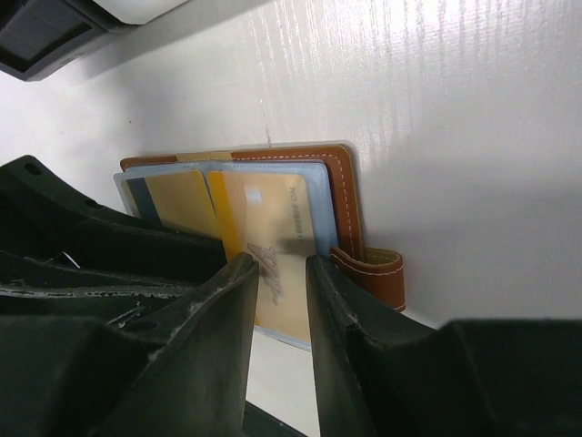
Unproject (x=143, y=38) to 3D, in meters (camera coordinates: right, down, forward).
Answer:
(-0.072, -0.087, 0.174)

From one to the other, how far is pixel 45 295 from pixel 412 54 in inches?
5.99

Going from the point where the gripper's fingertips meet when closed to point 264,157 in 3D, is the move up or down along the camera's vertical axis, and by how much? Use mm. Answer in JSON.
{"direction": "up", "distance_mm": 43}

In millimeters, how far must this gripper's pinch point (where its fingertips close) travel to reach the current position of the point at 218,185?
48

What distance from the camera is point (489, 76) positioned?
0.09 metres

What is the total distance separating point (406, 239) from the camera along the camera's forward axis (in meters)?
0.13

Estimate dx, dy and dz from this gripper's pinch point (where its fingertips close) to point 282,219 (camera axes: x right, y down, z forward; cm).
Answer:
(0.0, -1.7, 0.3)

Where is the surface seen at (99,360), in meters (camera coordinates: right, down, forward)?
(-0.017, 0.013, 0.033)

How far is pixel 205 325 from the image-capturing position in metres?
0.07

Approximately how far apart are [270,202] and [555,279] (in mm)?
102

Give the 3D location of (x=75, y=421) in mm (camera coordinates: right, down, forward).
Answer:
(-18, 17, 30)

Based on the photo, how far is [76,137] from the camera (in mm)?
266

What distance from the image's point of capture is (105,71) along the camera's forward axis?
0.21m

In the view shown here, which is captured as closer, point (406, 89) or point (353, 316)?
point (353, 316)

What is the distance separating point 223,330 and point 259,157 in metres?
0.09

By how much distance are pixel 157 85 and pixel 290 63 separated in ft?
0.28

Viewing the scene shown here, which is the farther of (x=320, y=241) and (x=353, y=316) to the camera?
(x=320, y=241)

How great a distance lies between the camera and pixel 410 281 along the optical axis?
0.13 metres

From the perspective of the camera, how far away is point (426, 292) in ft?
0.43

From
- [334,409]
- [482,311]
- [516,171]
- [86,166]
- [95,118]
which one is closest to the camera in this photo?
[334,409]

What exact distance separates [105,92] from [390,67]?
181 mm

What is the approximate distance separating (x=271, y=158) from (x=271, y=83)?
0.03 metres

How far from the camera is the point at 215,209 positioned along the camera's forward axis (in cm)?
17.6

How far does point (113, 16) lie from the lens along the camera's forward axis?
0.13 meters

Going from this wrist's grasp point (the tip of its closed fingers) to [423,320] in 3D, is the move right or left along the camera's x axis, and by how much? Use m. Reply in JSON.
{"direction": "right", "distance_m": 0.054}

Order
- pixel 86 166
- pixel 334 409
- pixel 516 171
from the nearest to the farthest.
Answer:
pixel 334 409, pixel 516 171, pixel 86 166

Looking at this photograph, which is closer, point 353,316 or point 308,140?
point 353,316
